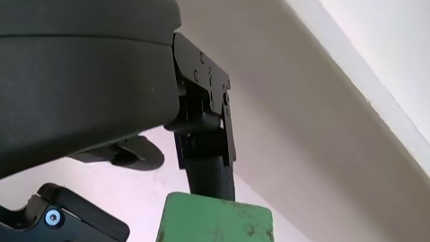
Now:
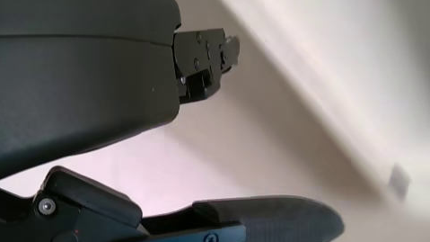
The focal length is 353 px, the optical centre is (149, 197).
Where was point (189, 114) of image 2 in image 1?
[309, 185]
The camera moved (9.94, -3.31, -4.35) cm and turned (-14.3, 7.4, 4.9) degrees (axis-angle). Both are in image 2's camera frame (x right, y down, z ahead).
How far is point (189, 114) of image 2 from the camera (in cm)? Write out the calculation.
Match in image 1: (309, 185)
Lens distortion: small
Corrected for the turn = (309, 185) rotated by (14.3, -7.4, -4.9) degrees = (257, 85)
Shift in x = 257 − 189 = 68 px
Pixels from centre = 257 − 149 = 108 px
Depth = (focal length × move right − pixels from centre × move ahead) / shift = (353 × 9.94 − 108 × (-4.35)) / 68 = (3508.82 − (-469.8)) / 68 = 3978.62 / 68 = 58.5 cm
